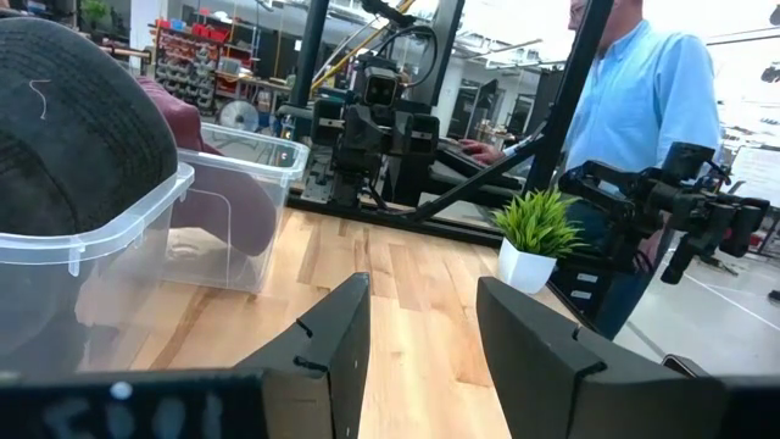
Determine if the black hat at (x=72, y=133) is positioned left of the end effector. Return JSON.
Answer:
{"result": true}
Is the black hat at (x=72, y=133) still farther away than 2 inches along the line the tool tip is pointing? Return JSON.
Answer:
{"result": true}
